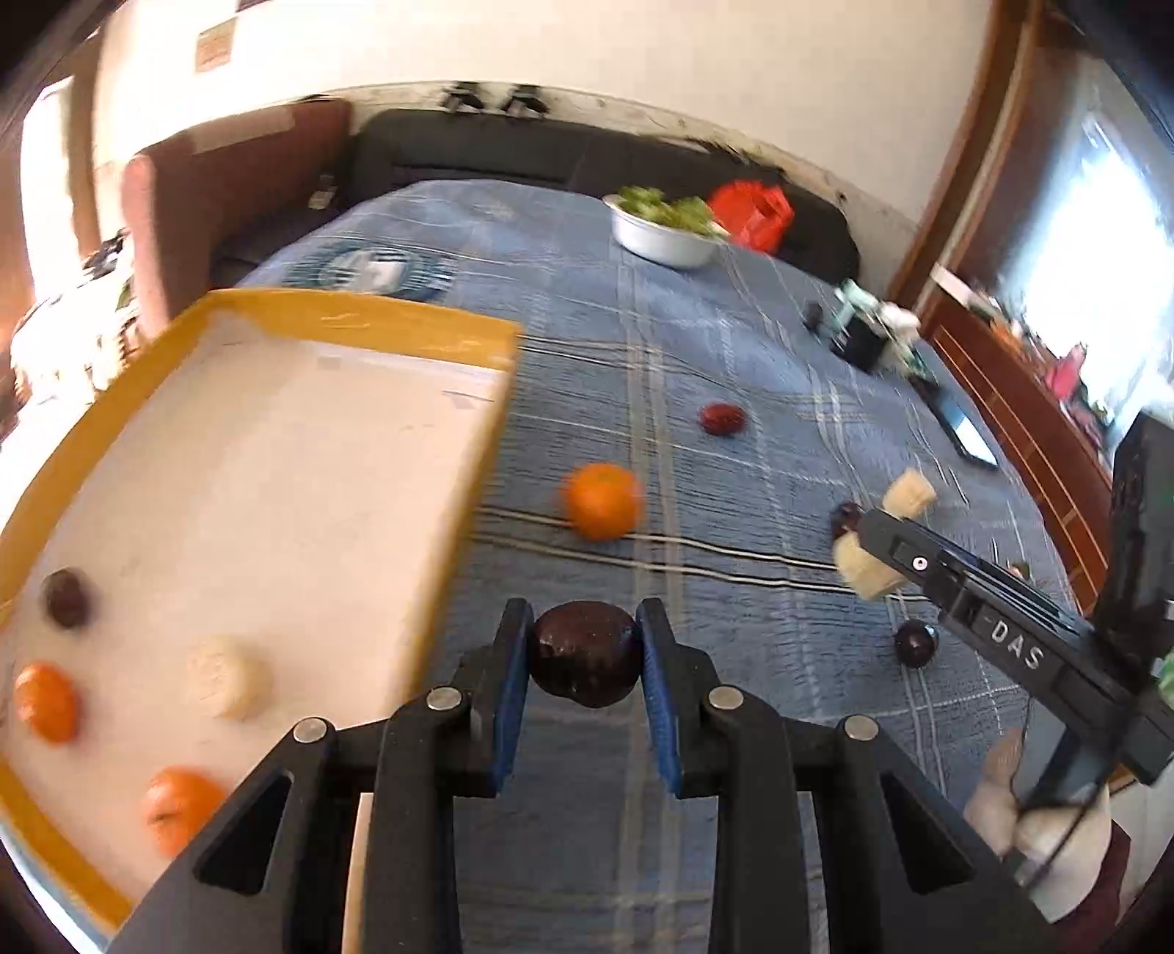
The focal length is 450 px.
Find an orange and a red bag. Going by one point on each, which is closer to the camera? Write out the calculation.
Orange: at (601, 494), depth ≈ 18.6 cm
Red bag: at (756, 213), depth ≈ 87.3 cm
Depths: 18.6 < 87.3
Answer: orange
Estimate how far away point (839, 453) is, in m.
0.301
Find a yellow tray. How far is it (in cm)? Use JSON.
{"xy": [442, 365], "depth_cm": 25.2}
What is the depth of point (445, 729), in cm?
6.9
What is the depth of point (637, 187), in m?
1.190
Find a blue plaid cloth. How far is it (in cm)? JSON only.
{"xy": [585, 856], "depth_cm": 11.5}
